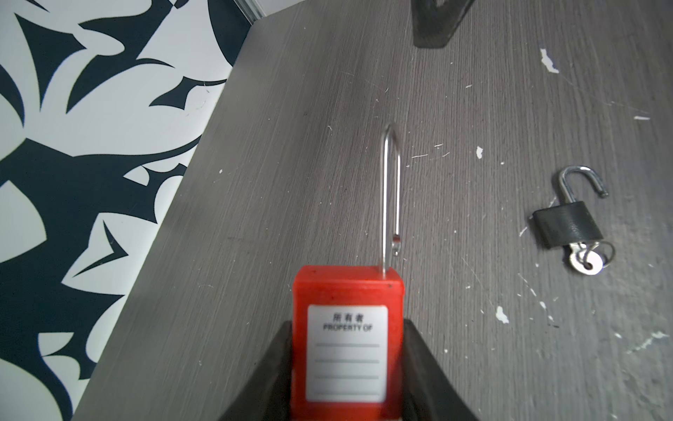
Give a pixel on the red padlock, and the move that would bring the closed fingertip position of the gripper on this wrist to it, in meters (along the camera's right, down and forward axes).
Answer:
[347,288], offset (0.002, -0.023, -0.014)

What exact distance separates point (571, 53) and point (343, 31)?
321mm

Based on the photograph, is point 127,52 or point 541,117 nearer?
point 541,117

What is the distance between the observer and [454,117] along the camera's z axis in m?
0.26

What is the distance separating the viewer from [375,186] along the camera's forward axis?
268mm

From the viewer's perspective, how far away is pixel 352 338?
78 mm

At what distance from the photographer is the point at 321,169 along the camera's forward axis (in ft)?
1.02

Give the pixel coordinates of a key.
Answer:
[587,260]

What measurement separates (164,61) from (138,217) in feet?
0.94

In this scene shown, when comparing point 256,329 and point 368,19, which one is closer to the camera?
point 256,329

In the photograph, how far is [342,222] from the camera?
26.8cm

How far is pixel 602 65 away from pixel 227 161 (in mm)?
487

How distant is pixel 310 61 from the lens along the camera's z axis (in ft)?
1.38

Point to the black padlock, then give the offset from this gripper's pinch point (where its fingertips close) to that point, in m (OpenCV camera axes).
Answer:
(566, 223), offset (0.165, -0.035, 0.080)

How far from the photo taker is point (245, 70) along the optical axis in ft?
1.68

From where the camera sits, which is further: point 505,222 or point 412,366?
point 505,222

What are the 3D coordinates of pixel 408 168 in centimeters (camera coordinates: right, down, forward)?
(6.9, -3.4, 25.9)

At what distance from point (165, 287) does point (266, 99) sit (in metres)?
0.33

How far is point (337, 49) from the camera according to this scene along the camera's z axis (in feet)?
1.30

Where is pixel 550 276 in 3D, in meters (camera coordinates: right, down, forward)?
(0.154, 0.054, 0.177)
